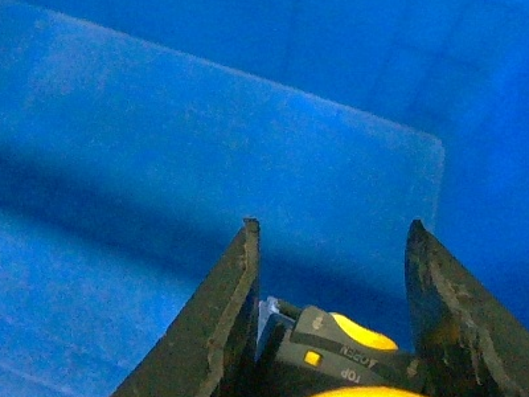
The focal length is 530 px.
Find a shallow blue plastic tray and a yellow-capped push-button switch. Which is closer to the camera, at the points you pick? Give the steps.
Shallow blue plastic tray: pixel (329, 65), depth ≈ 35.5 cm
Yellow-capped push-button switch: pixel (370, 339), depth ≈ 9.3 cm
Depths: 9.3 < 35.5
Answer: yellow-capped push-button switch
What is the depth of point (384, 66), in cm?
33.9
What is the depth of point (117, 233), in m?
0.329
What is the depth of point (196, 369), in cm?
6.6
